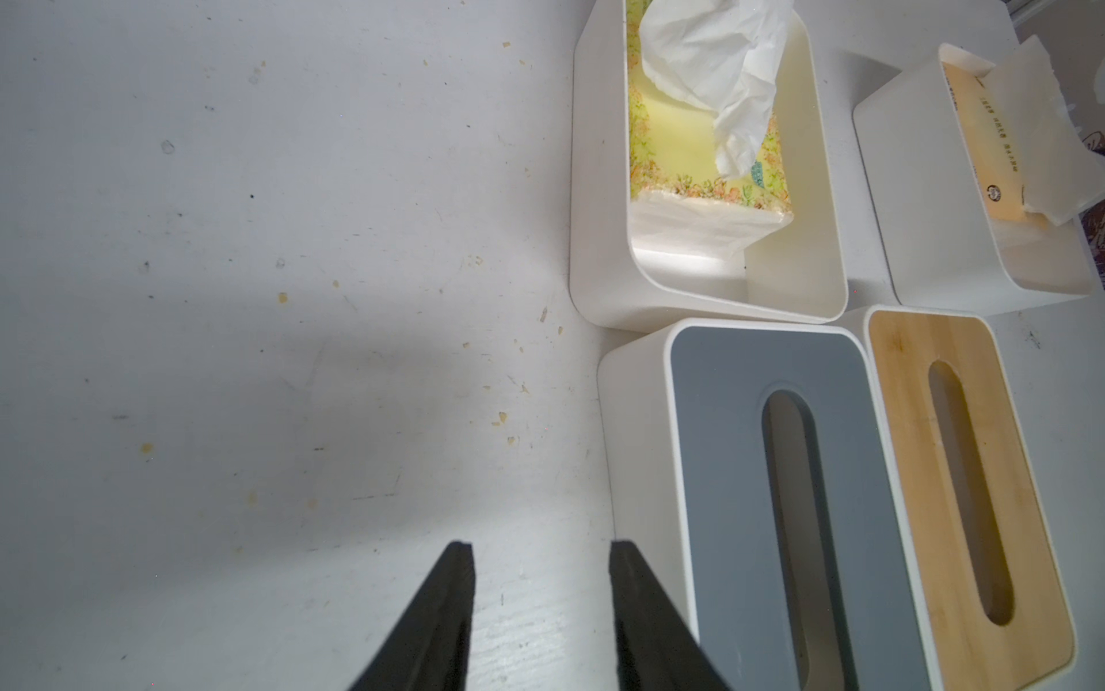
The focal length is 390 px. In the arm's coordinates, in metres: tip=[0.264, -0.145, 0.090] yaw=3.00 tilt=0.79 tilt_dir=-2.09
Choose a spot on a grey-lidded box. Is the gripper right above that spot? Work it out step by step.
Grey-lidded box: at (717, 418)
Spot straight below the gripper: (480, 508)
Error right in the picture ≈ 0.078 m
Error up in the picture ≈ 0.034 m
Picture right, in the arm's axes = (cos(yaw), sin(yaw)) = (cos(3.00), sin(3.00)) = (-0.990, 0.141)
Picture up, in the arm's axes = (-sin(yaw), cos(yaw)) = (-0.141, -0.990)
Move = error right × picture right + error up × picture up = 0.078 × (-0.990, 0.141) + 0.034 × (-0.141, -0.990) = (-0.082, -0.023) m
Goal = tip + move = (0.264, -0.145) + (-0.082, -0.023) = (0.182, -0.168) m
Length of the move = √((-0.082)² + (-0.023)²) = 0.085 m
Lined up (within 0.02 m)? 0.085 ≥ 0.02, so no
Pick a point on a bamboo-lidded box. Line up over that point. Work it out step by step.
Bamboo-lidded box: at (908, 371)
Spot straight below the gripper: (480, 508)
Error right in the picture ≈ 0.206 m
Error up in the picture ≈ 0.059 m
Picture right, in the arm's axes = (cos(yaw), sin(yaw)) = (cos(3.00), sin(3.00)) = (-0.990, 0.141)
Picture up, in the arm's axes = (-sin(yaw), cos(yaw)) = (-0.141, -0.990)
Move = error right × picture right + error up × picture up = 0.206 × (-0.990, 0.141) + 0.059 × (-0.141, -0.990) = (-0.212, -0.029) m
Goal = tip + move = (0.264, -0.145) + (-0.212, -0.029) = (0.052, -0.174) m
Length of the move = √((-0.212)² + (-0.029)²) = 0.214 m
Lined up before the move (within 0.02 m)? 0.214 ≥ 0.02, so no
